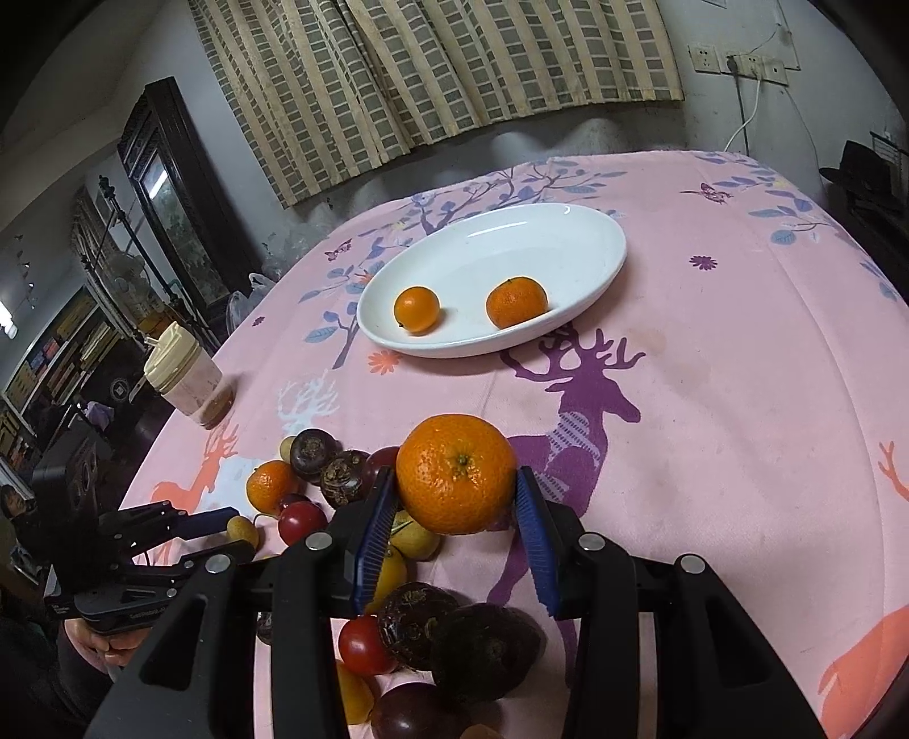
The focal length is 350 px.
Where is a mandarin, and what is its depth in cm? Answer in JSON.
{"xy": [455, 465], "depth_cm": 11.1}
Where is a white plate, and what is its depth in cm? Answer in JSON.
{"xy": [572, 250], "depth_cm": 30.5}
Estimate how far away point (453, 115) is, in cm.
72.8
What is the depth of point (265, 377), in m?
0.371
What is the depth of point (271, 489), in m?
0.207
